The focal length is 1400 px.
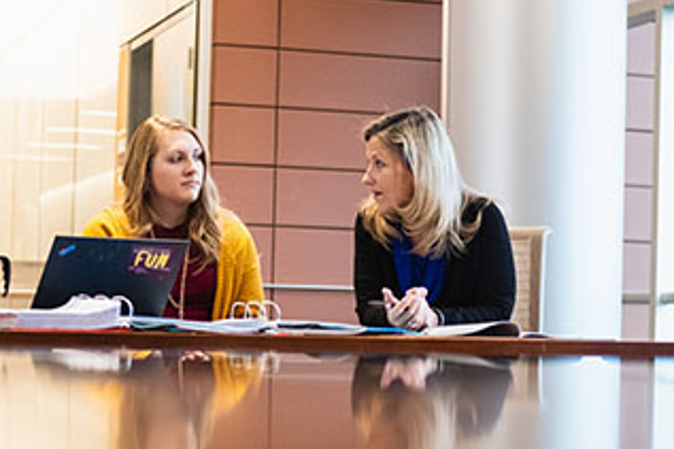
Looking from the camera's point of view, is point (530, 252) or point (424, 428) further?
point (530, 252)

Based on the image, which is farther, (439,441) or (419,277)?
(419,277)

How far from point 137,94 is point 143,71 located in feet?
0.38

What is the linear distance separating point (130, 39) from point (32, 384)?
19.1 feet

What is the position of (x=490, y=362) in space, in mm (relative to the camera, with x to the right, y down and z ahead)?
(153, 138, 1407)

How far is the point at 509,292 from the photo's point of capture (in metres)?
3.28

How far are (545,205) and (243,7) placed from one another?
2.04 metres

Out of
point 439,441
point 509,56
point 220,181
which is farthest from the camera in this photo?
point 220,181

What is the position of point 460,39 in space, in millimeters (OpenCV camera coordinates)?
(467, -702, 5408)

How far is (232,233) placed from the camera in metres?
3.47

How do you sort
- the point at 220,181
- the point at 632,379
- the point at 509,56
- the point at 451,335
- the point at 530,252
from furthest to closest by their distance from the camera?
the point at 220,181 → the point at 509,56 → the point at 530,252 → the point at 451,335 → the point at 632,379

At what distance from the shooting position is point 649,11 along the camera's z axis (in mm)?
7102

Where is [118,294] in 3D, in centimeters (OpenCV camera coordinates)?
(-37, 12, 238)

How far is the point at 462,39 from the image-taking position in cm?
540

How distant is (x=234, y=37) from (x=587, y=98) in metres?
1.92

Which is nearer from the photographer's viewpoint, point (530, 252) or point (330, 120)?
point (530, 252)

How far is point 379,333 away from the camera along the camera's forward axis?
7.03 ft

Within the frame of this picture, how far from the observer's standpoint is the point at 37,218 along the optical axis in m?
6.19

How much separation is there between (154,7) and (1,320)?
4.70 m

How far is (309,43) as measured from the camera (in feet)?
21.8

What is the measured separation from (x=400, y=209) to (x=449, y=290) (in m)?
0.25

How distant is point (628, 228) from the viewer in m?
7.31

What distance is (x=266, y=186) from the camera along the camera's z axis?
21.3ft
